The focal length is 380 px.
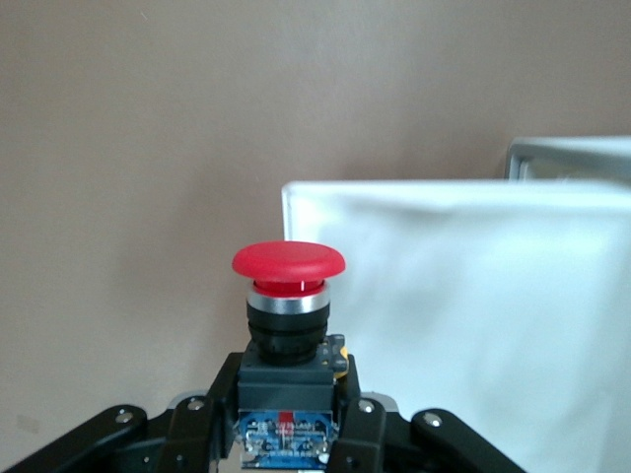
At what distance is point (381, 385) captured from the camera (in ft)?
0.924

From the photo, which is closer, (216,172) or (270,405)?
(270,405)

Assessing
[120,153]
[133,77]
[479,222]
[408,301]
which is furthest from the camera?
[120,153]

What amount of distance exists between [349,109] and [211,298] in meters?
0.232

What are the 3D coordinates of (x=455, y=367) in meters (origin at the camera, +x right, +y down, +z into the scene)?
(0.100, 0.094, 0.276)

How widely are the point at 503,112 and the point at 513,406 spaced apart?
0.235 m

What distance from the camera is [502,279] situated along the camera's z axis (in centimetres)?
25.2

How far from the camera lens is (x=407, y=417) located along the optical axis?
0.934 feet

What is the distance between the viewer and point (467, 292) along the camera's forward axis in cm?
25.7

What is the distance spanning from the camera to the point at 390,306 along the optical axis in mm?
267

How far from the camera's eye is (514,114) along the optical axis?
0.319 meters

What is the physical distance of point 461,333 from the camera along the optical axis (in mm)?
268

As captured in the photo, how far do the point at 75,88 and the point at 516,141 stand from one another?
39.8cm

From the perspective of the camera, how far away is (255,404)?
0.130 metres

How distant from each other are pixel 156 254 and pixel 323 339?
296 mm

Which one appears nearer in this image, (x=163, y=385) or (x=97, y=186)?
(x=97, y=186)

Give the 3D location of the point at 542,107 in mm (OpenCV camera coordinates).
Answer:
(187, -109, 315)

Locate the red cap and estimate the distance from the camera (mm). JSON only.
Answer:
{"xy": [289, 261], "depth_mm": 128}
